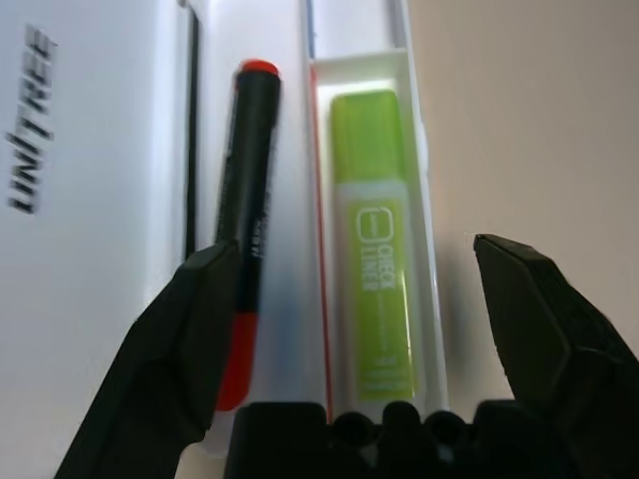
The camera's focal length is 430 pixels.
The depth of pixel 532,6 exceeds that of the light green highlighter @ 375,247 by 39 mm.
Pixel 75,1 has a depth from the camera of 125 mm.
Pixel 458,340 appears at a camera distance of 146 mm.
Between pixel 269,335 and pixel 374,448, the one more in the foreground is pixel 374,448.
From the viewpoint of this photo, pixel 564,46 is 166 mm away.
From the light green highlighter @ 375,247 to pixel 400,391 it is 43 mm.
